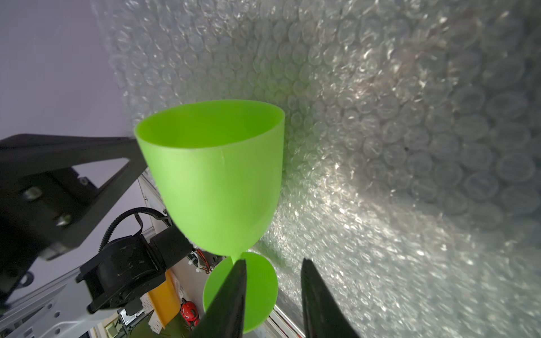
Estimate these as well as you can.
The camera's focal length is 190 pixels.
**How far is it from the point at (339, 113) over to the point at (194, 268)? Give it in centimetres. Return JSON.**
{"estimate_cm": 48.8}

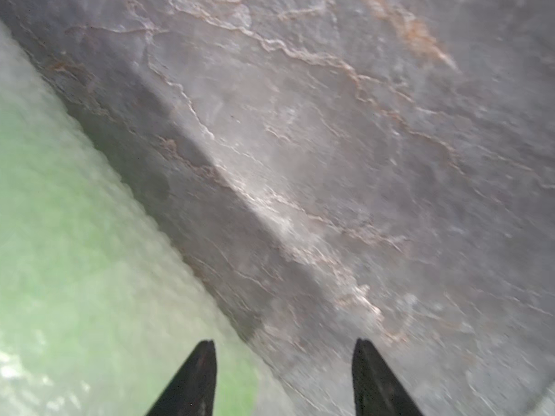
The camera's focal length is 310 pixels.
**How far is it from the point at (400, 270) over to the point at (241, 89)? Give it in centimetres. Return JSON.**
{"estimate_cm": 12.0}

